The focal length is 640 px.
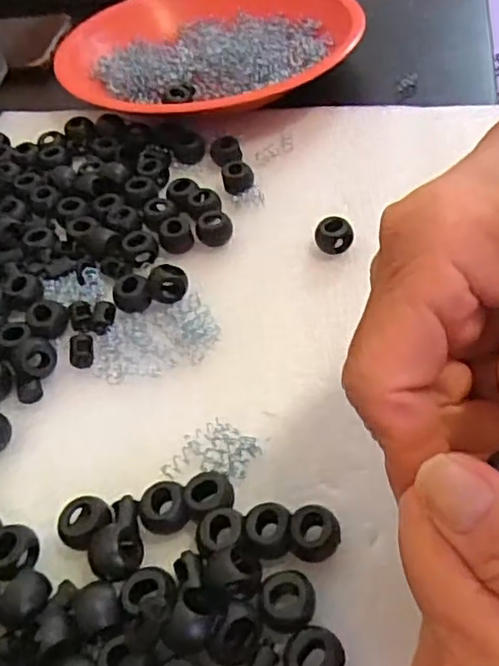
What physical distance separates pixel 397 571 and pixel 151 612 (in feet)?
0.260

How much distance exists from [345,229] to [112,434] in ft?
0.444

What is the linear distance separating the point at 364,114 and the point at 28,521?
27.2 centimetres

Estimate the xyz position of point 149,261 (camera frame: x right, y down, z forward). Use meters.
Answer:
(-0.048, -0.035, 0.309)

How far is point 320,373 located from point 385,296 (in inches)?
4.20

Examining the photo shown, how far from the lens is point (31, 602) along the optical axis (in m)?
0.210

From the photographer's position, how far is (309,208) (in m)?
0.319

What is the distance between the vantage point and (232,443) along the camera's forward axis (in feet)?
0.788

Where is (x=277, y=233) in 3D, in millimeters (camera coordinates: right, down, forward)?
(14, -49, 311)

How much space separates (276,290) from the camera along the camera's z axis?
291mm

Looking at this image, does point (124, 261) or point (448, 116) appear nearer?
point (124, 261)

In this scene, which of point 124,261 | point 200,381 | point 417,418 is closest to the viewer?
point 417,418

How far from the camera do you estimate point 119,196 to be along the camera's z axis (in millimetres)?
332

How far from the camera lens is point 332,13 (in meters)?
0.413

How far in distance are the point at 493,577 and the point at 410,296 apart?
6.4 centimetres

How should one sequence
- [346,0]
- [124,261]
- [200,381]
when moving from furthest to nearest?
1. [346,0]
2. [124,261]
3. [200,381]

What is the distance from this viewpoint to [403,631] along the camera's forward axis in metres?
0.200

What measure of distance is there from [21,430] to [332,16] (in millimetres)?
323

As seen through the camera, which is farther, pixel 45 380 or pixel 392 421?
pixel 45 380

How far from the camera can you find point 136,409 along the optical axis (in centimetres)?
25.9

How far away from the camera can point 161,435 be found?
24.9 cm

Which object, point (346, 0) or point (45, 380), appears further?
point (346, 0)

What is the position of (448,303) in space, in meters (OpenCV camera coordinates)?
(0.048, -0.007, 0.150)
